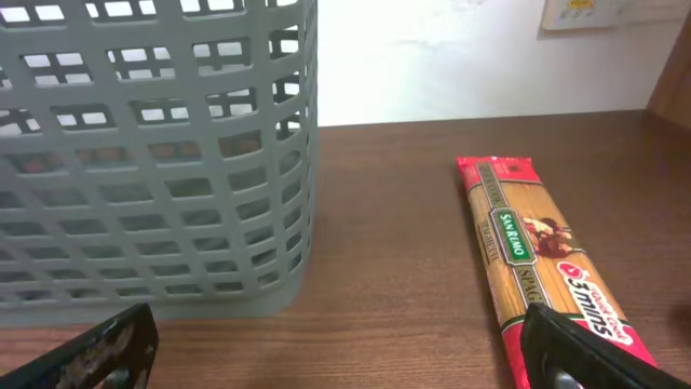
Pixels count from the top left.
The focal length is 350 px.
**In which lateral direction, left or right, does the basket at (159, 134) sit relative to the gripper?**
left

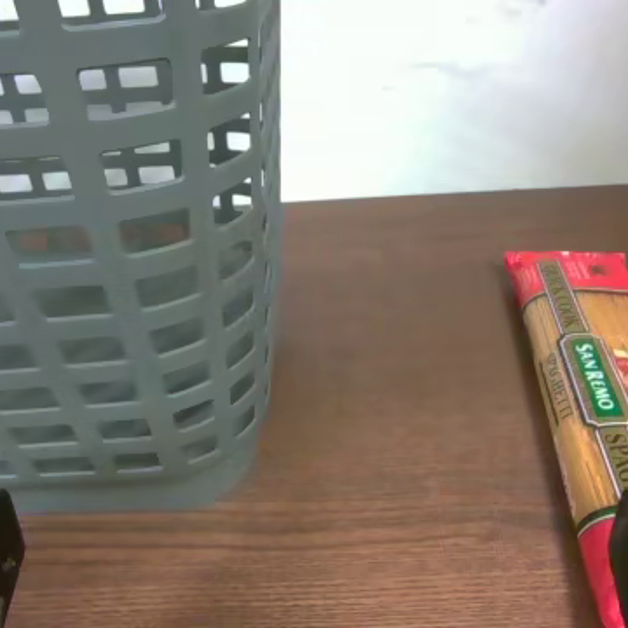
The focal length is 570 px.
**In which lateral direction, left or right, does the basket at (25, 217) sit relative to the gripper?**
left

